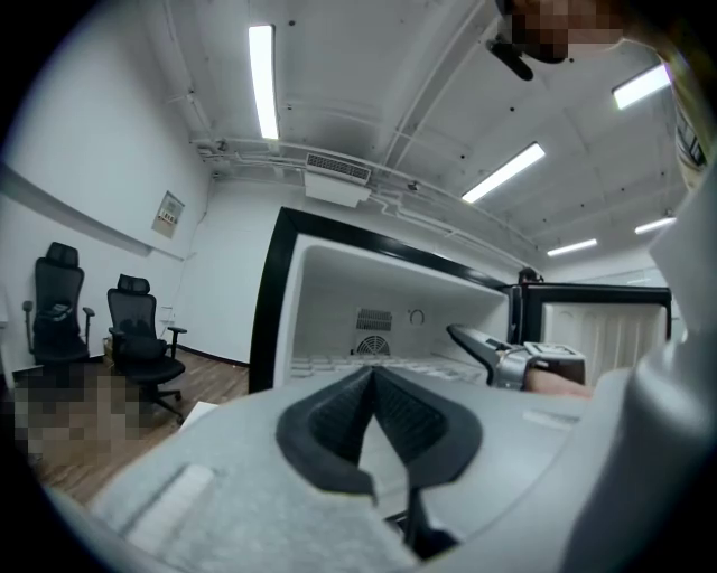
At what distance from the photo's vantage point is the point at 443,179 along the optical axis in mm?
2549

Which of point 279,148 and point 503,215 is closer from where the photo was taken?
point 279,148

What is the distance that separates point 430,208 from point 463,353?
10.465ft

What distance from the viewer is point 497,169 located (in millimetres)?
1386

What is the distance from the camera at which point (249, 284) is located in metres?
2.32

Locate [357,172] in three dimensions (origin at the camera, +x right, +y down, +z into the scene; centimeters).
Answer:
(-7.2, -150.5, 202.5)

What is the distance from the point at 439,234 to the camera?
3238 mm

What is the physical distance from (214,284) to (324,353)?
291.9cm

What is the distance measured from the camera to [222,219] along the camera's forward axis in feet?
7.28

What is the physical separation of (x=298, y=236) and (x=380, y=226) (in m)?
2.96

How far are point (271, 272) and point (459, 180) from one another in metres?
3.48

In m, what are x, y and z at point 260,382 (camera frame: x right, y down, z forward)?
(-0.085, 0.080, 0.115)

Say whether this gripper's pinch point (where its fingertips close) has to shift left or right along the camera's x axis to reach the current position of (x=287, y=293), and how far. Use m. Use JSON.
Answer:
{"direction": "left", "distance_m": 0.071}

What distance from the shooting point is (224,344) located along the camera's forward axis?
2.17 m

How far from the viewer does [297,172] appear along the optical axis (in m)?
2.46

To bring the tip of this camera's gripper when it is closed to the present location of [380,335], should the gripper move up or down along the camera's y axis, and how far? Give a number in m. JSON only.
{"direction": "down", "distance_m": 0.065}

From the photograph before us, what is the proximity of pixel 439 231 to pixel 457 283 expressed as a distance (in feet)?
10.30

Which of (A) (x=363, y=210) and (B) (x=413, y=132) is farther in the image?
(A) (x=363, y=210)

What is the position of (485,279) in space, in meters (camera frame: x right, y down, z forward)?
(0.198, -0.009, 0.239)

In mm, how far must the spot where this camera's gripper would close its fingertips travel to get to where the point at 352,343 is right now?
262

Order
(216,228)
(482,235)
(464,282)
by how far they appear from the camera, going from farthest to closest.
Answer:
(482,235)
(216,228)
(464,282)

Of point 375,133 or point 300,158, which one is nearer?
point 375,133

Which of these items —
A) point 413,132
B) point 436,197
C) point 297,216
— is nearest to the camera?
point 297,216

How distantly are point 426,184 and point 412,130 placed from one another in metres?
0.74

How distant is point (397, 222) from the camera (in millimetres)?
2999

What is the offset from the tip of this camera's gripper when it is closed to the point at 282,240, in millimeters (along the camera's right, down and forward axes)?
(-77, -92, 24)

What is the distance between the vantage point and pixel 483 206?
2947mm
